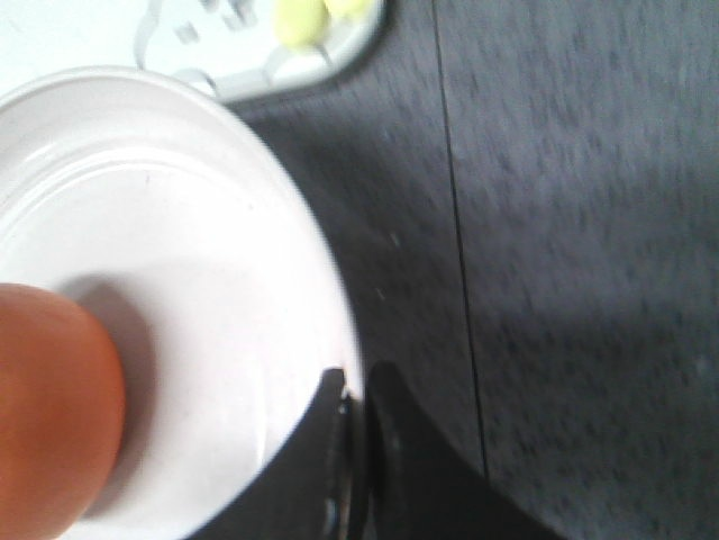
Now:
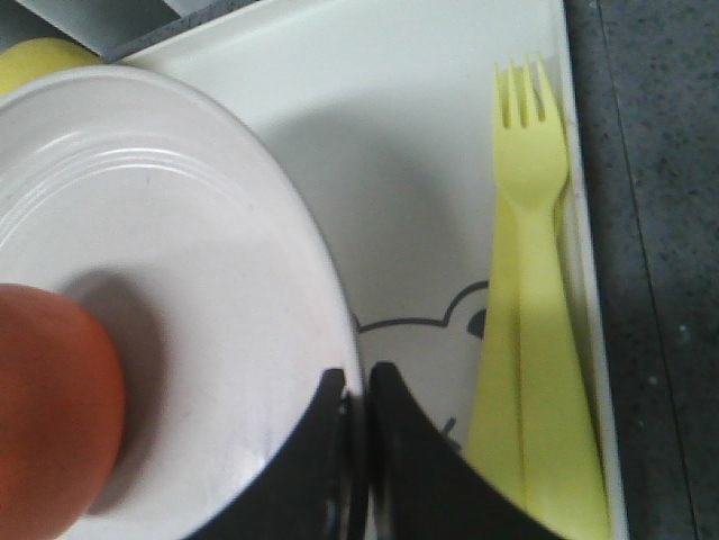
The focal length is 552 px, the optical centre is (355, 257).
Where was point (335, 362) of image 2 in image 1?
moved
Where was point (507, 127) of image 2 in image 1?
out of view
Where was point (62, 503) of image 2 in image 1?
moved
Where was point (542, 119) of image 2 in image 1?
out of view
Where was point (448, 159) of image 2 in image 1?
out of view
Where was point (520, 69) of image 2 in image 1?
out of view
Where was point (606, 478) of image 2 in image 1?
out of view
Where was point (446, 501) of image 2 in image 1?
on the gripper
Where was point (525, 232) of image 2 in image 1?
out of view
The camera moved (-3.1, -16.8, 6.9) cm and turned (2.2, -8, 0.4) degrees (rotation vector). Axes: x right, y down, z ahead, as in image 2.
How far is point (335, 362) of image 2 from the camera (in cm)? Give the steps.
Match in image 1: it moved, so can't triangulate
Depth by eye ~ 13.2 cm
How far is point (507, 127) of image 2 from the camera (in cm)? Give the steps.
Match in image 1: out of view, so can't triangulate
Depth by eye ~ 20.5 cm
